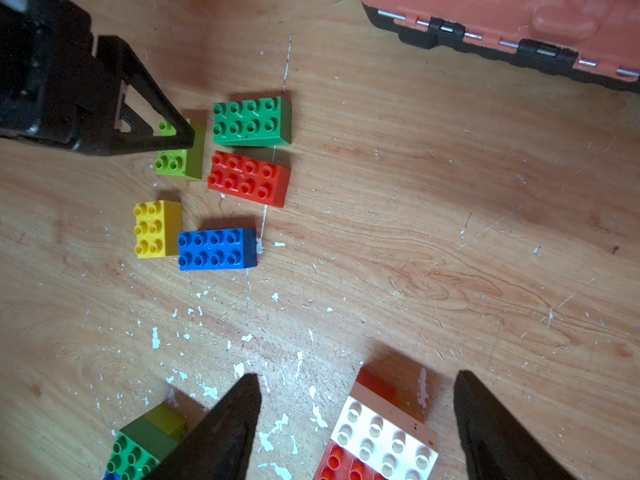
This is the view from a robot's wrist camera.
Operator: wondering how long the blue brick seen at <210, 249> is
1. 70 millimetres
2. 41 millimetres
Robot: 1
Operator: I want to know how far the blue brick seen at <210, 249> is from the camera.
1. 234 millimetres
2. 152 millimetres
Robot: 1
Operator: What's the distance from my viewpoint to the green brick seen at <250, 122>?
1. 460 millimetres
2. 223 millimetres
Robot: 2
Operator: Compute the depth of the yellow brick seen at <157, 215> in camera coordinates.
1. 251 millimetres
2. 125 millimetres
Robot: 1
